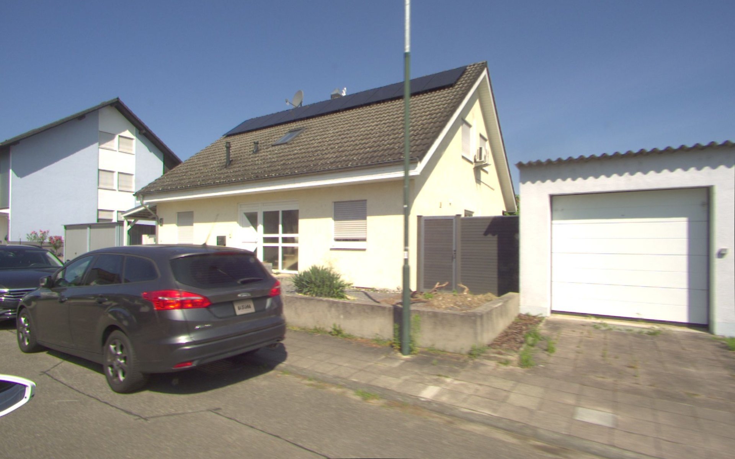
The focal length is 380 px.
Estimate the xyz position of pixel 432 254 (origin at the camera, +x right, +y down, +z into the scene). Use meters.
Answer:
(1.56, 0.42, 9.17)

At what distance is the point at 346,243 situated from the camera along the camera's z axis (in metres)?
10.4

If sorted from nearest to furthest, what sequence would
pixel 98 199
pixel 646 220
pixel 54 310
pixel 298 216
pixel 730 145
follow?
pixel 54 310
pixel 730 145
pixel 646 220
pixel 298 216
pixel 98 199

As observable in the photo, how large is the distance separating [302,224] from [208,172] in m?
5.16

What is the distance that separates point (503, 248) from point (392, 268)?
9.04 ft

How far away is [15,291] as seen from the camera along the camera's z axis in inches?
261

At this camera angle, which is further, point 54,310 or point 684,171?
point 684,171

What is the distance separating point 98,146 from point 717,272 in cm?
3329

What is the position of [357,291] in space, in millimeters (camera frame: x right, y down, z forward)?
(-262, 1305, 9313)

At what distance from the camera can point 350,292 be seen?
877 centimetres

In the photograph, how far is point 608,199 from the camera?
6.93m

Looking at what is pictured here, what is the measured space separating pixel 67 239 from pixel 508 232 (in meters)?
27.7

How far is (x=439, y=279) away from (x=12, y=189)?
27869 millimetres

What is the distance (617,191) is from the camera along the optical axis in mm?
6608

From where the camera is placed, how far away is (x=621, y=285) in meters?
6.79

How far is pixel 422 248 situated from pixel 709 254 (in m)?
5.26

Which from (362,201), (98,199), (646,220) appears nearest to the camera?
(646,220)

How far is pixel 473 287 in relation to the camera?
8.57m

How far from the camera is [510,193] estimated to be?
17108 mm

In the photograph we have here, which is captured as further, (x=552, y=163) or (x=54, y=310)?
(x=552, y=163)

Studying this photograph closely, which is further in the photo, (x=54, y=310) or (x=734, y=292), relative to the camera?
(x=734, y=292)

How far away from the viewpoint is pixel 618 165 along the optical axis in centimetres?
658

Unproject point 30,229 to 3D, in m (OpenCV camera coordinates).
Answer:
(-21.38, -0.42, 23.82)
